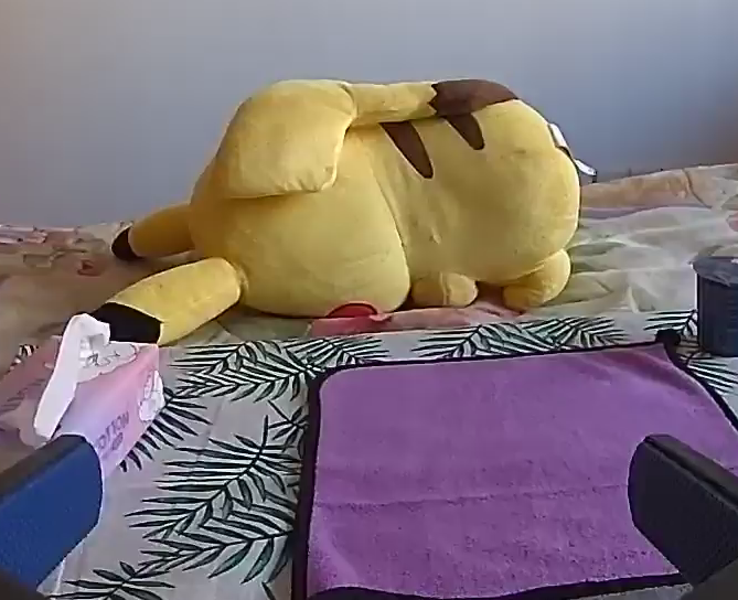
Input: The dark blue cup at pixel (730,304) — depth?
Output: 59.8 centimetres
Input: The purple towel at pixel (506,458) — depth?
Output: 49.7 centimetres
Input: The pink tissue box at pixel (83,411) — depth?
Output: 46.7 centimetres
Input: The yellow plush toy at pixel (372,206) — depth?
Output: 76.6 centimetres
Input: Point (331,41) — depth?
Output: 171.1 centimetres
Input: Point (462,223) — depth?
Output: 77.6 centimetres
